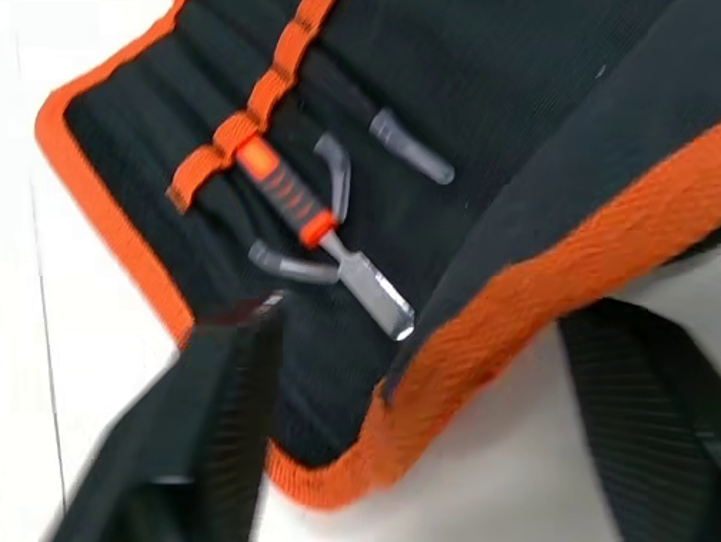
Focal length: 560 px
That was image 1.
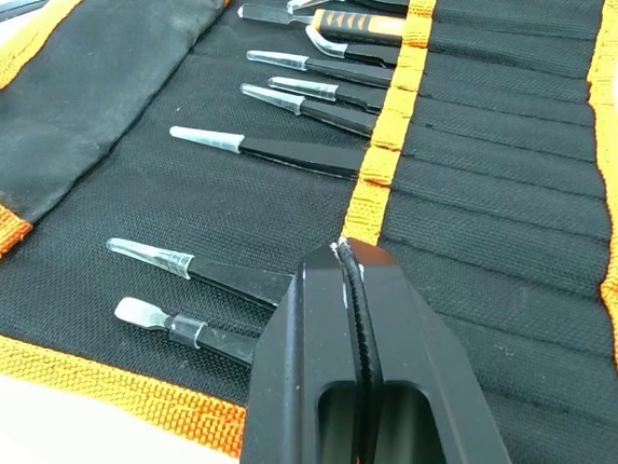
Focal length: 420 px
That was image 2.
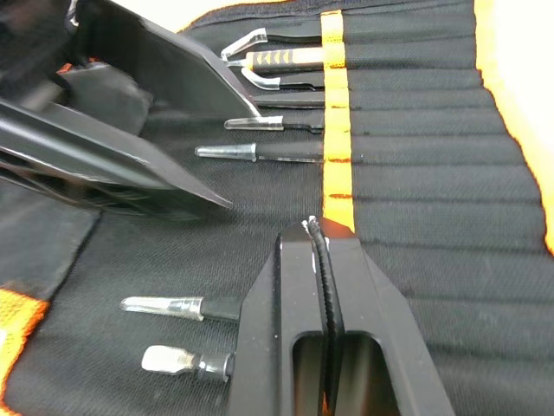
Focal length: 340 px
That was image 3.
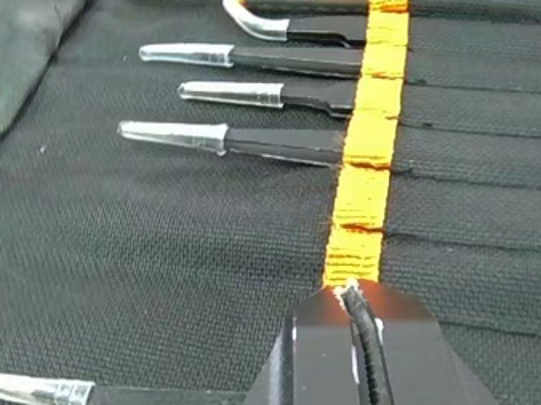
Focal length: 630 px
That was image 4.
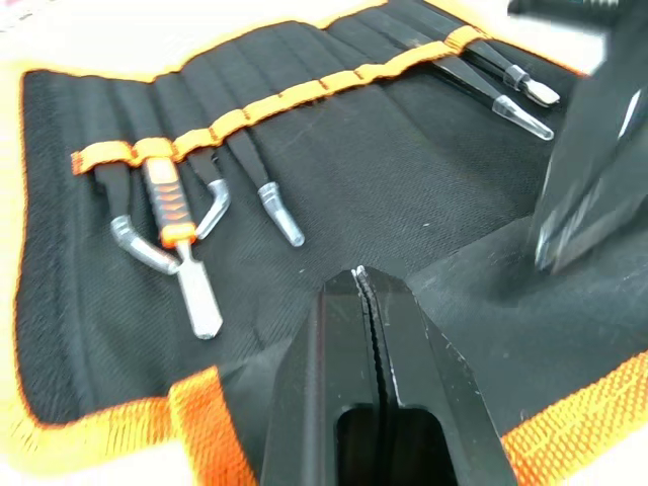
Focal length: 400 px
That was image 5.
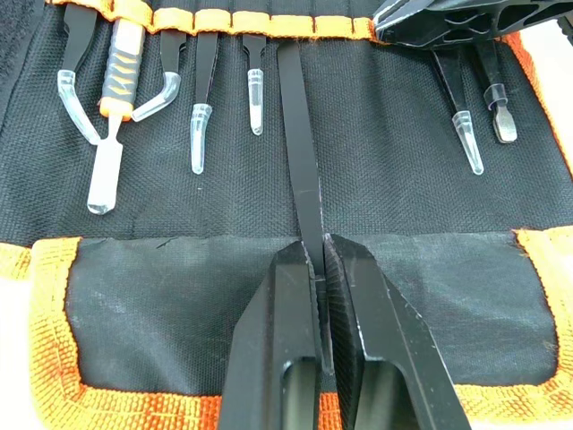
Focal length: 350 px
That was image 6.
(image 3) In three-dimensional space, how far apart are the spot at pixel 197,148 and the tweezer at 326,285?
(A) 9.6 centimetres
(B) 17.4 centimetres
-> A
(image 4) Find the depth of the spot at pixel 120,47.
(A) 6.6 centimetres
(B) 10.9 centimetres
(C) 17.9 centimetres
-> C
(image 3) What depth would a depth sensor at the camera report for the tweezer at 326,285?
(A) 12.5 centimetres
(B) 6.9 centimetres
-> B
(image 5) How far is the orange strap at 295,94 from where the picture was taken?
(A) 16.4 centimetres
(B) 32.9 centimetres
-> A
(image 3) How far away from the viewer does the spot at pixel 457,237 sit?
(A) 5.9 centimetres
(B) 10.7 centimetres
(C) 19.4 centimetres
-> B
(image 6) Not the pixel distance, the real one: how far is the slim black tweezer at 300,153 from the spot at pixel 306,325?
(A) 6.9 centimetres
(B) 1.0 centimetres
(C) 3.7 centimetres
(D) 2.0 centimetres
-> A
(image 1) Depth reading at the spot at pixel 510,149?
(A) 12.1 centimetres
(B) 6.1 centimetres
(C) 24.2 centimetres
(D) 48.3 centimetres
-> A
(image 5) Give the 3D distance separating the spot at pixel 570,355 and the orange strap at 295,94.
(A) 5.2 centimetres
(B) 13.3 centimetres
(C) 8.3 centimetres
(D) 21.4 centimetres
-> B
